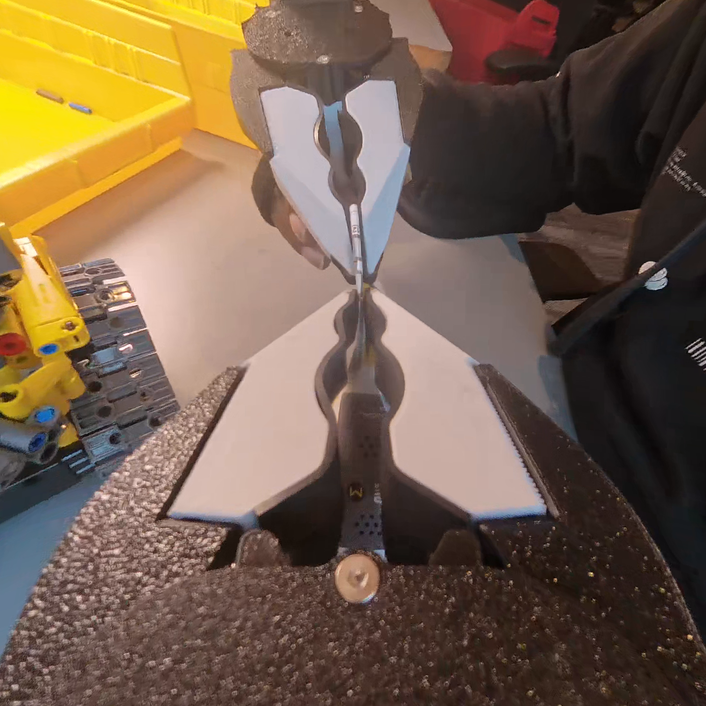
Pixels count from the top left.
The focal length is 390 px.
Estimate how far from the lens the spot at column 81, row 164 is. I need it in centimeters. 28.8 centimeters
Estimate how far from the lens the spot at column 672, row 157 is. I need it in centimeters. 23.0 centimeters
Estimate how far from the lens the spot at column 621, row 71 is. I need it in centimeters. 27.4 centimeters
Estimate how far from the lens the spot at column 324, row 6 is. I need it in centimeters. 18.9 centimeters
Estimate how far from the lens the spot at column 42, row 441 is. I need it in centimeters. 12.2 centimeters
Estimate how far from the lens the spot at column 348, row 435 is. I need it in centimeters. 21.5 centimeters
